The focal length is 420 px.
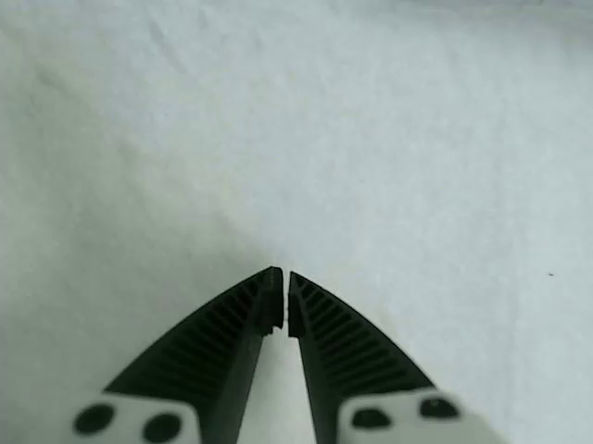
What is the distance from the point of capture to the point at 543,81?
5.94 inches

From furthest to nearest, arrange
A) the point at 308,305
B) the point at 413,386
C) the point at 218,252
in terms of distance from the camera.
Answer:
the point at 218,252, the point at 308,305, the point at 413,386

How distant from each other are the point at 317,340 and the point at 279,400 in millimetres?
48

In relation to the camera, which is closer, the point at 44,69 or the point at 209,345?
the point at 209,345

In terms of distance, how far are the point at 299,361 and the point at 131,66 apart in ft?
0.381

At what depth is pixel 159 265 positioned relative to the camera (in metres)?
0.138

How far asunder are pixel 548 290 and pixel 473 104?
2.73 inches

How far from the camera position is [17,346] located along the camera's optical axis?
13.3 centimetres

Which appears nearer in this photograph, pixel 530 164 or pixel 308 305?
pixel 308 305

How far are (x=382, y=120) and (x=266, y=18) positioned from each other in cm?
5.5

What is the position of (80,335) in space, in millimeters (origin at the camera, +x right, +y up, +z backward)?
(-73, -36, -134)

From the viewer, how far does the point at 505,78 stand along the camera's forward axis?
0.150 meters

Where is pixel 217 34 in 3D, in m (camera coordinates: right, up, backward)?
(-0.032, 0.066, -0.148)

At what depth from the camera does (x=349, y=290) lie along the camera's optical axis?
0.140 metres

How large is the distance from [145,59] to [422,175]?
0.343 feet

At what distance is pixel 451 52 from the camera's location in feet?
0.495

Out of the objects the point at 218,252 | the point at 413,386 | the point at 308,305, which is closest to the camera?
the point at 413,386

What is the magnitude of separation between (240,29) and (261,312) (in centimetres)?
10.1

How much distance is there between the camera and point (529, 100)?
150mm

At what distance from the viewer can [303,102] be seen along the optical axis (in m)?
0.147

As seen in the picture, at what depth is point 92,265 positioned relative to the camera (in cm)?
13.7

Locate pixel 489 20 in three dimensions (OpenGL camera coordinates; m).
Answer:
(0.067, 0.074, -0.153)
